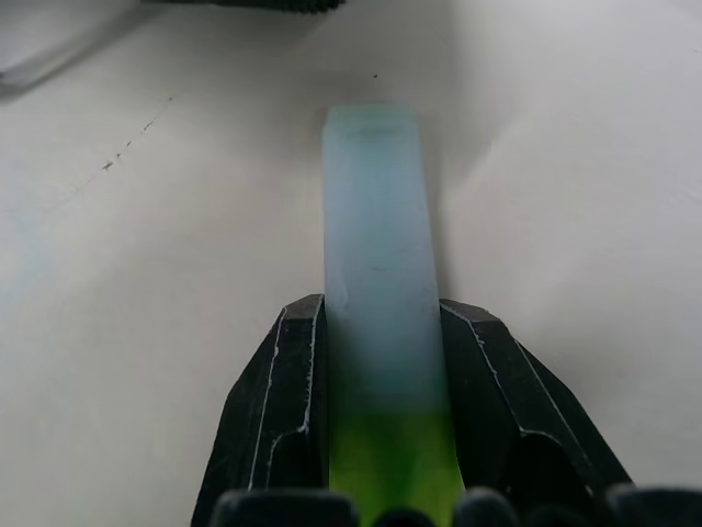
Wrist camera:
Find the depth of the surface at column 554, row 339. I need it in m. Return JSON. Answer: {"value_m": 0.112}
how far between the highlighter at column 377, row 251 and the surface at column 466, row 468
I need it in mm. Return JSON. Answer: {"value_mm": 44}
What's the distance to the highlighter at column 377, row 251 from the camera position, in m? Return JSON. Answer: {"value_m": 0.093}
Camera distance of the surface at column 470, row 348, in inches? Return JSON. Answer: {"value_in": 2.9}
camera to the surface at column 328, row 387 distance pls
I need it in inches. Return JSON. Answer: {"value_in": 3.2}
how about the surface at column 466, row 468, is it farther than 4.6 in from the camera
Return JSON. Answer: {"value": false}
